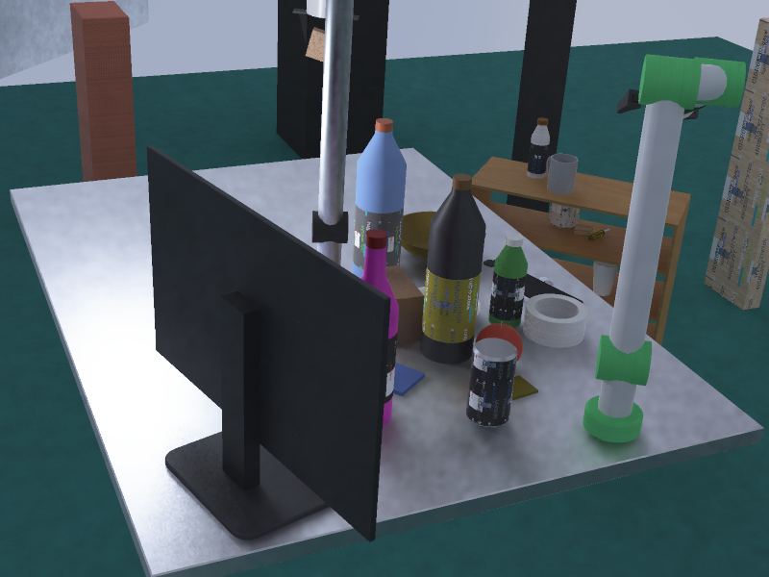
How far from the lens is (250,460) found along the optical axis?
1468 mm

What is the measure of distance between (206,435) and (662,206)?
0.723 meters

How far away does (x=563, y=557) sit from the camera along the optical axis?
9.213 feet

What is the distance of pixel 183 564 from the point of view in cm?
136.7

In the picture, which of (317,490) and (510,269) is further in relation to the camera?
(510,269)

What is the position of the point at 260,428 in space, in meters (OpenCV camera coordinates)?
(-0.163, 0.183, 1.456)

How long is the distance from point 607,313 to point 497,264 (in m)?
0.251

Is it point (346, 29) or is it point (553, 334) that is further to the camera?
point (553, 334)

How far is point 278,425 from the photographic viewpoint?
4.652 ft

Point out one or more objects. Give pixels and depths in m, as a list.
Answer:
- bottle (453, 276): 1.749 m

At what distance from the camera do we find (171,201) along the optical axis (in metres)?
1.500

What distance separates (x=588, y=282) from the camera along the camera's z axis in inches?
127.01

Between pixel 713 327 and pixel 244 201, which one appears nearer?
pixel 244 201

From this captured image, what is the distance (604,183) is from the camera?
3.155 metres

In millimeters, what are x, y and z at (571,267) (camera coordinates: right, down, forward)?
(556, -61, 3305)

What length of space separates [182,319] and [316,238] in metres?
0.364

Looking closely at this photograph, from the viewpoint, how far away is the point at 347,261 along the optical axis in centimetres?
214.2

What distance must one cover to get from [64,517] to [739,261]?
251.8 centimetres
